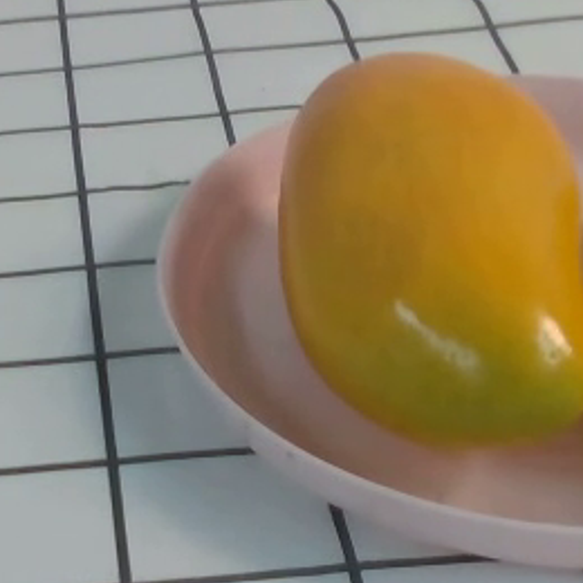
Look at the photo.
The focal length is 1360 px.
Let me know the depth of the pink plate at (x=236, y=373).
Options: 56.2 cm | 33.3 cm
33.3 cm
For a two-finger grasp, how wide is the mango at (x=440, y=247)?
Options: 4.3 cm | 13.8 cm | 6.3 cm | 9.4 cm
6.3 cm
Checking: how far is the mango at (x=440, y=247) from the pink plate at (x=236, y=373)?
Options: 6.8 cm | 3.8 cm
6.8 cm
